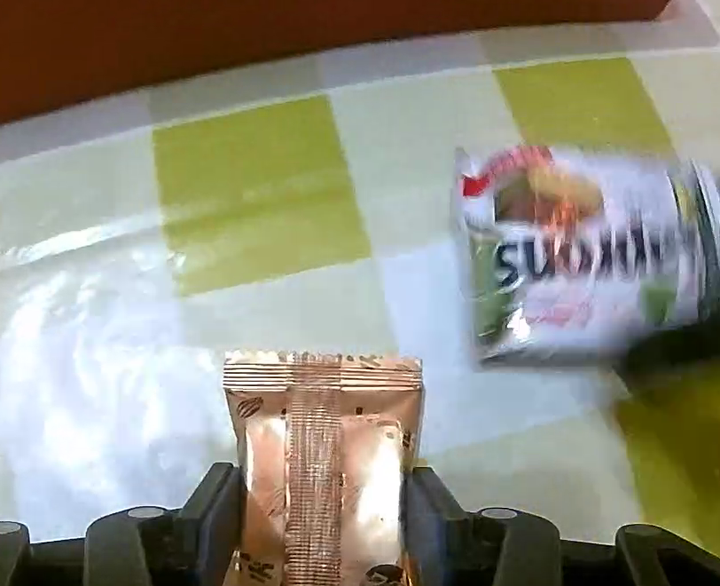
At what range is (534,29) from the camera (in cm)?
21.5

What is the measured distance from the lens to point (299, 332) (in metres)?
0.175

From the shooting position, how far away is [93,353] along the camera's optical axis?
0.169 metres

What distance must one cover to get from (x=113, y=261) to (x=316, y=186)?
0.062m

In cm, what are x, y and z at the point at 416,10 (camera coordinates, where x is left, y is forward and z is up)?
(-1.8, 19.7, 9.0)

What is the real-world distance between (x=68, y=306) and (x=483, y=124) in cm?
13.5

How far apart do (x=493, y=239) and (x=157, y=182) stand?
0.097 m

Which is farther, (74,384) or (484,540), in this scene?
(74,384)

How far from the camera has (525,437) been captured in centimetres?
16.9

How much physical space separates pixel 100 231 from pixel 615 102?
0.170 meters

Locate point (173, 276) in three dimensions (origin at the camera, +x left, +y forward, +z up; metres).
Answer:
(0.051, 0.177, 0.005)

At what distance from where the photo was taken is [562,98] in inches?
8.09

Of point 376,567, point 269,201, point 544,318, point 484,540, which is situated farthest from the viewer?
point 269,201

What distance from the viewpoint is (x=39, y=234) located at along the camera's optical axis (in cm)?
17.9

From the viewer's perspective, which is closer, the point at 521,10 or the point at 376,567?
the point at 376,567

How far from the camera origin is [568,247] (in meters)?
0.162

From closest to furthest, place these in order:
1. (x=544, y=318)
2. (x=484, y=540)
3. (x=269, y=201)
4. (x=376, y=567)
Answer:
(x=484, y=540), (x=376, y=567), (x=544, y=318), (x=269, y=201)

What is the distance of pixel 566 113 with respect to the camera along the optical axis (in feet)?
0.668

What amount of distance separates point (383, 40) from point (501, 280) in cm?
9.5

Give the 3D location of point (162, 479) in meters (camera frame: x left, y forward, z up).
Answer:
(0.050, 0.159, -0.047)

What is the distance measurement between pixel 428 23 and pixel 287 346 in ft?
0.378

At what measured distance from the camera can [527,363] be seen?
0.576 feet

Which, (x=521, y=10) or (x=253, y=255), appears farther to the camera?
(x=521, y=10)
